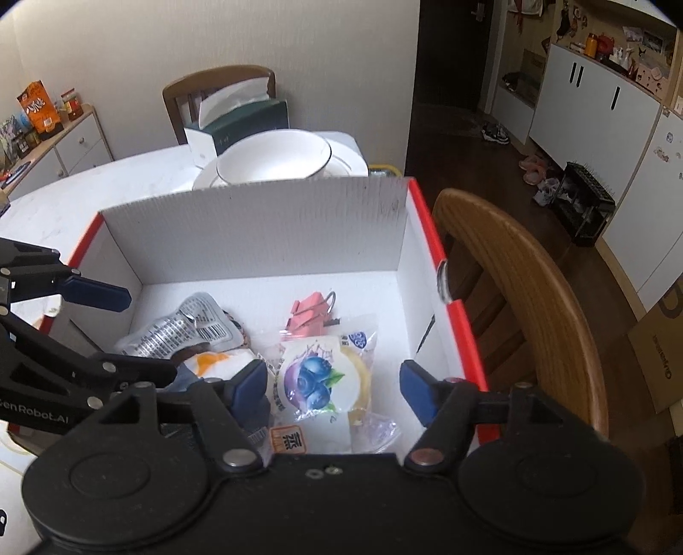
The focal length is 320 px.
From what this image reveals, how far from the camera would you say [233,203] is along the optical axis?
0.238 m

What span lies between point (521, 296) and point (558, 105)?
2.045 metres

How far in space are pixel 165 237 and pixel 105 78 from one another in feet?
3.941

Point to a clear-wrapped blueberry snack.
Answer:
(320, 376)

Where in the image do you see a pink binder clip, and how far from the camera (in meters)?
(307, 316), 0.252 meters

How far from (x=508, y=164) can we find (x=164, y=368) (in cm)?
237.7

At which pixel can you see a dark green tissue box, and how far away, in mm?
(239, 124), 398 mm

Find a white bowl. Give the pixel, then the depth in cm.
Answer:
[273,158], 32.3 cm

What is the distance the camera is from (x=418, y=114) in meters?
2.283

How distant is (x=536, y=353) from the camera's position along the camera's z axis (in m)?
0.283

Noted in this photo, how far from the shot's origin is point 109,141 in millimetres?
1010

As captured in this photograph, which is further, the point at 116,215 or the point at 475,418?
the point at 116,215

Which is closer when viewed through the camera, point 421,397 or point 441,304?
point 421,397

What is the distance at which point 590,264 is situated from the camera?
1323 mm

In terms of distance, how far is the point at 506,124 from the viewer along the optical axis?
2116mm

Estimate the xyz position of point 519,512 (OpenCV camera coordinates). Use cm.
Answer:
(3.1, 3.7, 3.7)

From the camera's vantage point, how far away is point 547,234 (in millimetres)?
1457

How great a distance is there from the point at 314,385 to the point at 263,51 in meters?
1.158

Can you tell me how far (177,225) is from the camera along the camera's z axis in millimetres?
249

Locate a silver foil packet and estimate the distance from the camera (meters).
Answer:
(179, 329), 0.213 meters

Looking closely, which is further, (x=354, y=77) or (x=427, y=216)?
(x=354, y=77)

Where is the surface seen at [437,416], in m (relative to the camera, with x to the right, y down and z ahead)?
(0.026, 0.032, 0.074)
